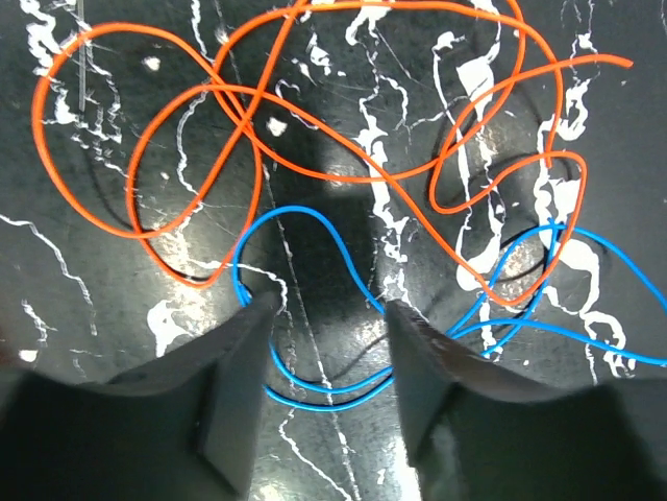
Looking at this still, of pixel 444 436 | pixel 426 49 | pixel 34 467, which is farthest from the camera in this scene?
pixel 426 49

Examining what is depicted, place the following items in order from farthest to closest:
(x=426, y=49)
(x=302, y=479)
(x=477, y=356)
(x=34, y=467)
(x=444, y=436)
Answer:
(x=302, y=479) > (x=426, y=49) > (x=477, y=356) > (x=444, y=436) > (x=34, y=467)

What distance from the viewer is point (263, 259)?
0.164 metres

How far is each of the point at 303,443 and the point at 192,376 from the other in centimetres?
12.9

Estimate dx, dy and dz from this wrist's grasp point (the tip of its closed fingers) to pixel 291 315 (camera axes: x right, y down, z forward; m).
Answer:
(-0.016, 0.006, 0.022)

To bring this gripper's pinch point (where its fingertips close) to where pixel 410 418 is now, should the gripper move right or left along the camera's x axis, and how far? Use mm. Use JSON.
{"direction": "right", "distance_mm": 20}

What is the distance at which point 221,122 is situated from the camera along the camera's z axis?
151 millimetres

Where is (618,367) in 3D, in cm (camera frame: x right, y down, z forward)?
(13.6, 5.5, 19.3)

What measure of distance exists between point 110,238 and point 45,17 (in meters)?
0.078

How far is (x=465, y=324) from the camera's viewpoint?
180 mm

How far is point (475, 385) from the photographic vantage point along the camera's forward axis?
0.071 metres

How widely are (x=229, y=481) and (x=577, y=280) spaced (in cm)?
16.5

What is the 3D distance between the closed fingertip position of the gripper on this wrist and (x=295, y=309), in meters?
0.026

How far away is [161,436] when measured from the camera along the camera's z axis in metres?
0.055

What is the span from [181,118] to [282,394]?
120 mm

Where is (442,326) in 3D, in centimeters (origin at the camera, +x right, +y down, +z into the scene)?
(4.7, 3.2, 17.9)

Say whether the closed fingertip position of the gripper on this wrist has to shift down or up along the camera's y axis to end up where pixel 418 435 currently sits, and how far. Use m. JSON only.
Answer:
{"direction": "down", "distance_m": 0.021}

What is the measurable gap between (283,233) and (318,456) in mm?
106

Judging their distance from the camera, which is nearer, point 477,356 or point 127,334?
point 477,356

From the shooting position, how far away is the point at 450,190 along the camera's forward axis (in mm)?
166

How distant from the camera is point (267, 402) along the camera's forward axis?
17.9cm

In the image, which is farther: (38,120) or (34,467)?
(38,120)

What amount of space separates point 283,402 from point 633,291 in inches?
6.56

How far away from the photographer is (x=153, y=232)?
0.156 meters

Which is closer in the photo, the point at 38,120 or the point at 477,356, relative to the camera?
the point at 477,356

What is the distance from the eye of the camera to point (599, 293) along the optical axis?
0.183 metres

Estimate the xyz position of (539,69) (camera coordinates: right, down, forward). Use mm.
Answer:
(77, -70, 152)
